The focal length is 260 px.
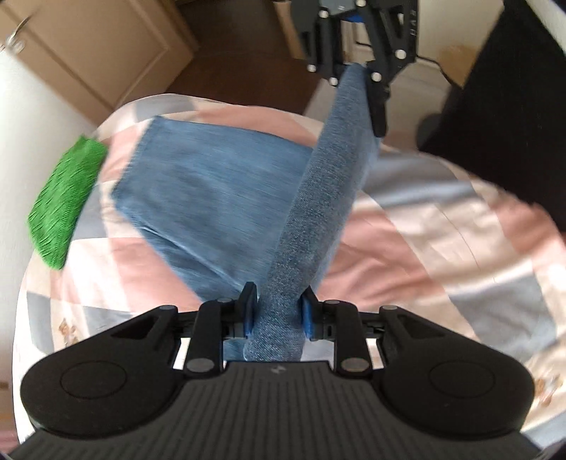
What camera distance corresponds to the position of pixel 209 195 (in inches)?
12.71

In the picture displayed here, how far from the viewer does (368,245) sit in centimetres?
27.0

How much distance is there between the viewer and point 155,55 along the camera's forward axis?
121.4cm

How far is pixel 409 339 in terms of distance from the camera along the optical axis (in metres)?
0.07

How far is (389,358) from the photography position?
71 millimetres

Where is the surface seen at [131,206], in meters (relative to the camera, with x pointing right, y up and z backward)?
(-0.202, 0.024, -0.318)

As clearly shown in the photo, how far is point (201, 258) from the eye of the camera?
0.955ft

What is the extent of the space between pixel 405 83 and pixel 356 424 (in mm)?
1250

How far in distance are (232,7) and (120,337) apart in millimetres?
2477

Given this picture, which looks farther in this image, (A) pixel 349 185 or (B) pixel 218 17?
(B) pixel 218 17

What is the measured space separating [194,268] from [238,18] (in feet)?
6.74

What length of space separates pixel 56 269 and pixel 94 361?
539mm

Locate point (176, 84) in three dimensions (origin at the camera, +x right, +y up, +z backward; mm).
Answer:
(-650, 885, -1402)

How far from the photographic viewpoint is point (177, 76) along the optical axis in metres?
1.43

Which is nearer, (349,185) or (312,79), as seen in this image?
(349,185)

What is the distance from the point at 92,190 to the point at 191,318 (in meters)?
0.49

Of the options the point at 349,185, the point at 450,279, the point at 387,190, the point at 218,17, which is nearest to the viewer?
the point at 349,185

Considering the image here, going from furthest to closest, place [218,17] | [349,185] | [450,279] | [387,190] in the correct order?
[218,17], [387,190], [450,279], [349,185]

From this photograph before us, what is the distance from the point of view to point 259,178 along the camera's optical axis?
1.050ft

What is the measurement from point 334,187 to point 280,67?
1341 mm

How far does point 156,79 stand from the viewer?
1.31m

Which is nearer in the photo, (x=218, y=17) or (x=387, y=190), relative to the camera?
(x=387, y=190)

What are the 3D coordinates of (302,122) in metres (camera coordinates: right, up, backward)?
(0.034, 0.147, -0.360)
